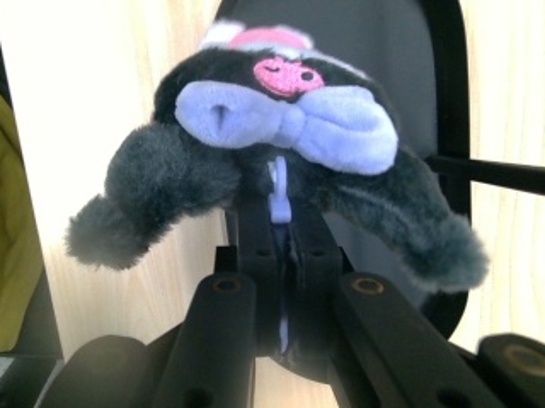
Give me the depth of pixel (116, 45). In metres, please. About 0.249 m
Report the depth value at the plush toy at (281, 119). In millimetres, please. About 86 mm
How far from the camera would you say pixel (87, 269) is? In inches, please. About 11.1 in
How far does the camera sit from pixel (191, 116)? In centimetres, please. About 8.2 cm
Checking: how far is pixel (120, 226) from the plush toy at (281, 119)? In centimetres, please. About 4.6 cm
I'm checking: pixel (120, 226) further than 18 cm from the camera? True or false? False
